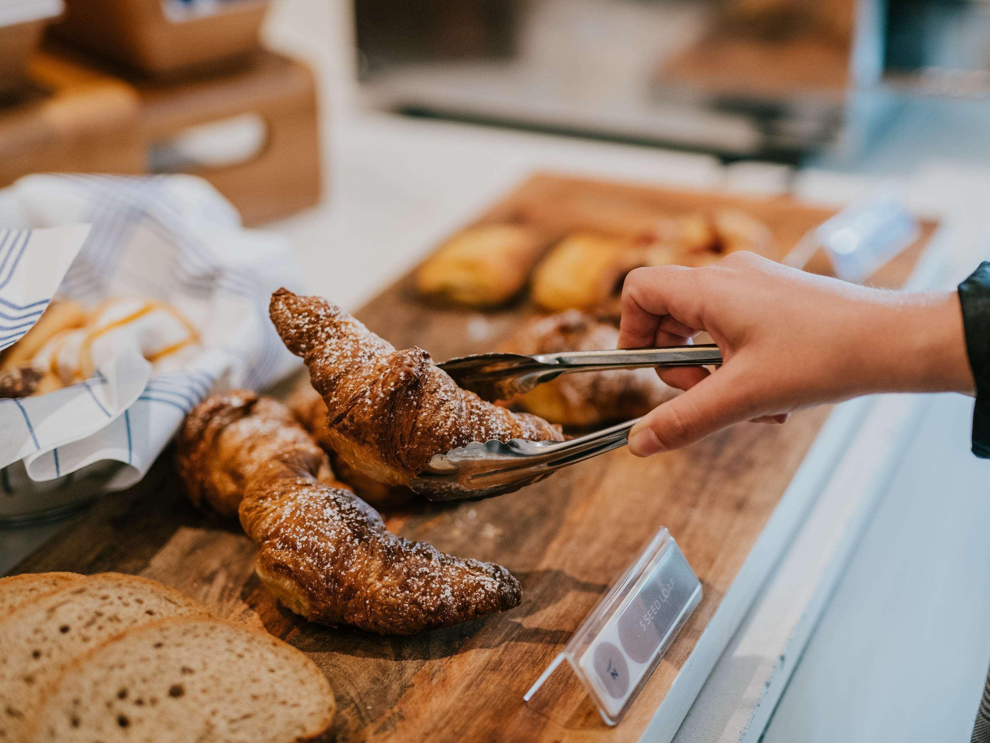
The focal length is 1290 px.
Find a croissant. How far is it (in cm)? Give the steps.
Location: (324, 527)
Edges: (184, 426), (457, 622)
Apparent span = √((457 - 184)² + (622 - 426)²) = 336 px
Real span ≈ 15.4 cm
Distance = focal length · real span / apparent span = 1290 · 15.4 / 336 = 59.1 cm
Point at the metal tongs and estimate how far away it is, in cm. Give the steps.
Location: (525, 454)
Edges: (409, 483), (712, 344)
Apparent span = √((712 - 409)² + (483 - 344)²) = 333 px
Real span ≈ 15.2 cm
Distance = focal length · real span / apparent span = 1290 · 15.2 / 333 = 58.9 cm
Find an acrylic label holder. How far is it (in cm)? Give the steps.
Location: (622, 636)
Edges: (556, 717), (685, 559)
Apparent span = √((685 - 556)² + (717 - 559)²) = 204 px
Real span ≈ 8.9 cm
Distance = focal length · real span / apparent span = 1290 · 8.9 / 204 = 56.3 cm
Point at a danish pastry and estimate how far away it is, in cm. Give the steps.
Location: (481, 265)
Edges: (418, 287), (544, 243)
Apparent span = √((544 - 418)² + (287 - 243)²) = 133 px
Real span ≈ 9.0 cm
Distance = focal length · real span / apparent span = 1290 · 9.0 / 133 = 87.3 cm
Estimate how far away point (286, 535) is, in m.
0.58
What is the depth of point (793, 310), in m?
0.53
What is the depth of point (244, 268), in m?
0.76
